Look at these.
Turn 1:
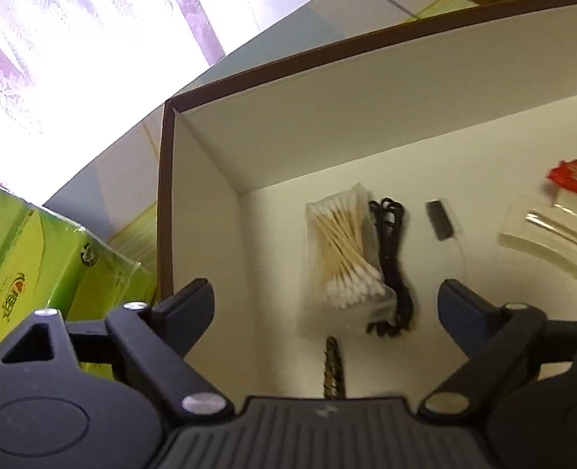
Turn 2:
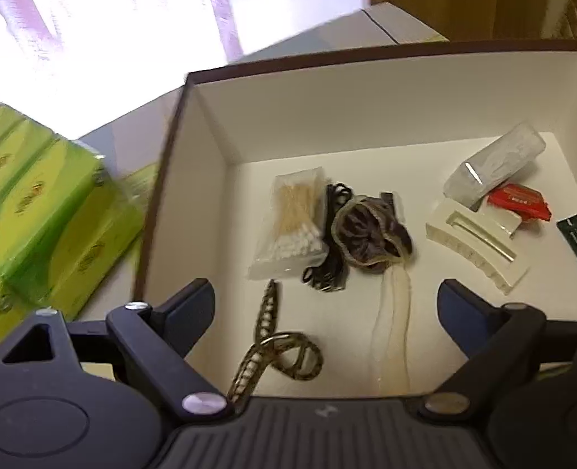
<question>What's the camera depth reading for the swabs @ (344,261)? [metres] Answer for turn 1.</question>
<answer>0.256</answer>
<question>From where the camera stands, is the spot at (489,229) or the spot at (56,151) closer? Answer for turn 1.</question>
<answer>spot at (489,229)</answer>
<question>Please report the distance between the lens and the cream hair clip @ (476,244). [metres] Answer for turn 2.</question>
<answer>0.288</answer>
